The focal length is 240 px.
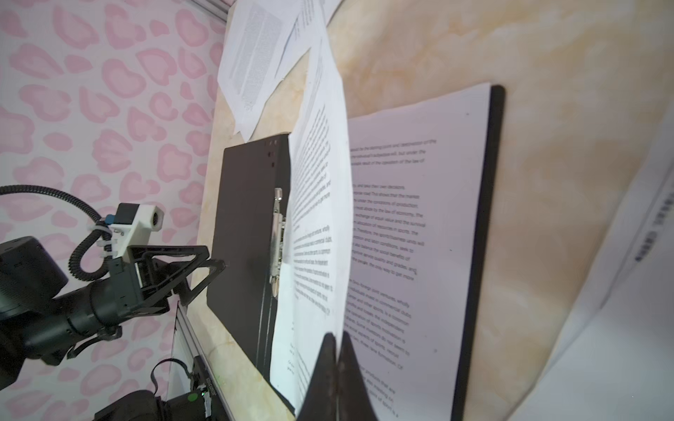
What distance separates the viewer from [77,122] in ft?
1.577

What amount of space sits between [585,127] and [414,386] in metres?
0.179

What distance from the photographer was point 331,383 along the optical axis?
0.067m

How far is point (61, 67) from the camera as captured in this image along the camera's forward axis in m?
0.455

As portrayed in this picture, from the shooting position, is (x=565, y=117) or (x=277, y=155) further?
(x=277, y=155)

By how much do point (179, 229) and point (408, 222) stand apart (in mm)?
655

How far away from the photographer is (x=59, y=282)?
0.875 feet

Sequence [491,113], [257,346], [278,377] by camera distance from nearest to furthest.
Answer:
[491,113], [278,377], [257,346]

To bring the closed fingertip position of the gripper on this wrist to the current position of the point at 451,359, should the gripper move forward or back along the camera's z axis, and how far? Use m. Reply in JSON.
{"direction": "forward", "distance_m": 0.059}

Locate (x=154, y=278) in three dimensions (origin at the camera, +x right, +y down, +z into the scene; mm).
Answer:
(-207, 72, 270)

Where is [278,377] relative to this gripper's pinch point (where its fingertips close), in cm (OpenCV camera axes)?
(-6.7, 13.8, 19.0)

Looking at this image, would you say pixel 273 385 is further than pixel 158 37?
No

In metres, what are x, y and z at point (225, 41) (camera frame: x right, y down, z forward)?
(-0.250, -0.365, 0.539)

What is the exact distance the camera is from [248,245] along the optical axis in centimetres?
37.2

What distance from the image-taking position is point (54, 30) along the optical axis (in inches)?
17.40

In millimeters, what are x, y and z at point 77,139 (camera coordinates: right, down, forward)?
(-531, -139, 485)

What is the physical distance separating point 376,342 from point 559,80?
7.88 inches

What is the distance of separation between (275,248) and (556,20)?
30.0 cm

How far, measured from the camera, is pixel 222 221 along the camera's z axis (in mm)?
462

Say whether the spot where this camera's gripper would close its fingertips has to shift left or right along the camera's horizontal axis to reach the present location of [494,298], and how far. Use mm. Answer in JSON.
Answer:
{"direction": "right", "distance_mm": 96}

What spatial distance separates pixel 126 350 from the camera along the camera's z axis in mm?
595

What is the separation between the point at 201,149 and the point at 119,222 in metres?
0.376

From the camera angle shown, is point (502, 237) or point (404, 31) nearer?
point (502, 237)

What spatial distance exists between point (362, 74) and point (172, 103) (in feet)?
1.850

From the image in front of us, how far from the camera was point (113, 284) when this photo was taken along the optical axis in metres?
0.264

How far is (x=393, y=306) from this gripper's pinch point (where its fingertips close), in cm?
10.4

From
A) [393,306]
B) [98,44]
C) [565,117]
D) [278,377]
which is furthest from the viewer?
[98,44]
